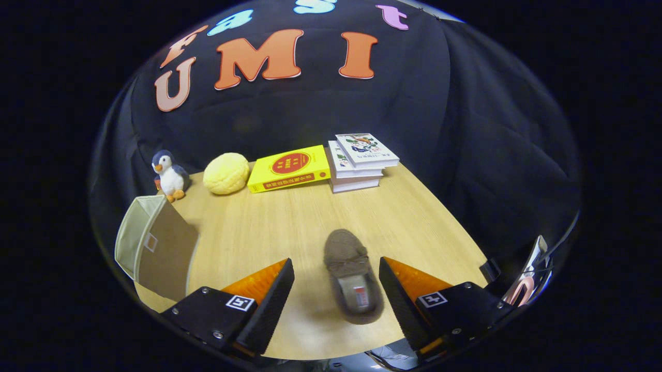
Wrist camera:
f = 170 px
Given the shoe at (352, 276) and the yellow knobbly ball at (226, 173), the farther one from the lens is the yellow knobbly ball.
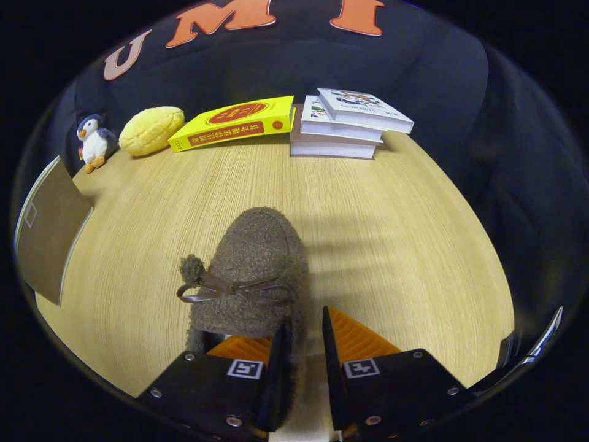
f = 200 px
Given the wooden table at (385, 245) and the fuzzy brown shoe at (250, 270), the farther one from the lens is the wooden table.
